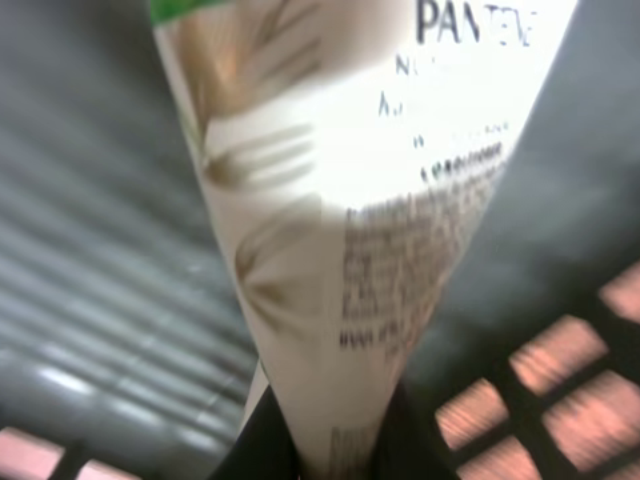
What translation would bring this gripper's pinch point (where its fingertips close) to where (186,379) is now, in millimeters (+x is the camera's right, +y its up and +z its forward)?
(-54, -23, 80)

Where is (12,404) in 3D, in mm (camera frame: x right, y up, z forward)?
(-124, -66, 173)

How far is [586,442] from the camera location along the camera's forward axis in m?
0.111

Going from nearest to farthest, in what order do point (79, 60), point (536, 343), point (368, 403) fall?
point (368, 403) → point (79, 60) → point (536, 343)

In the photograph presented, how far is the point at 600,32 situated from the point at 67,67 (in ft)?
0.447

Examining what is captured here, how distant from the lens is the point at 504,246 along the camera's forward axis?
133 millimetres

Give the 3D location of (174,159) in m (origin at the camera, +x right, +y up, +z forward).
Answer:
(-0.043, 0.024, 0.127)

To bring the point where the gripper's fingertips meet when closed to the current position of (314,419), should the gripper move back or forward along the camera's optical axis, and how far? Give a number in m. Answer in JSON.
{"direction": "back", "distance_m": 0.030}

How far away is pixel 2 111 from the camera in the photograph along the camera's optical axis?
0.121 meters

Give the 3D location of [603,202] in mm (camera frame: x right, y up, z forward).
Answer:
(82, 11, 123)

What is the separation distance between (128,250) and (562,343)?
14.0 centimetres

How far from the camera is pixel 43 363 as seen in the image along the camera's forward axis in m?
0.172

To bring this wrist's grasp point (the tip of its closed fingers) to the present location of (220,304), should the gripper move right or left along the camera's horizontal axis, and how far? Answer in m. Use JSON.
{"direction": "left", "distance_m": 0.035}

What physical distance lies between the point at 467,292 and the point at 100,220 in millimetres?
121

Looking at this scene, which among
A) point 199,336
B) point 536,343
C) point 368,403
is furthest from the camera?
point 199,336

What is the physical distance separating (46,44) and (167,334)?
10.1 cm

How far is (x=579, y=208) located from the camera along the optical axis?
0.125 metres

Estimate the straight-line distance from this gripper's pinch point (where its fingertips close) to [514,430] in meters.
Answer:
0.070

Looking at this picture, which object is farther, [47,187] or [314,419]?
[47,187]

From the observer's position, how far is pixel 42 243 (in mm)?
143

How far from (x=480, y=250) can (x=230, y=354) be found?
0.100m

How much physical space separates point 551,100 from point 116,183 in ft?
0.411

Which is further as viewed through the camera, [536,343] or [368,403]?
[536,343]

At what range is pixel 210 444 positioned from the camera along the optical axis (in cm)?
19.6

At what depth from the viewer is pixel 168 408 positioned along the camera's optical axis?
0.605ft

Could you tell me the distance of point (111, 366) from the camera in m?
0.172

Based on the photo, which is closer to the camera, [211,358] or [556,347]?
[556,347]
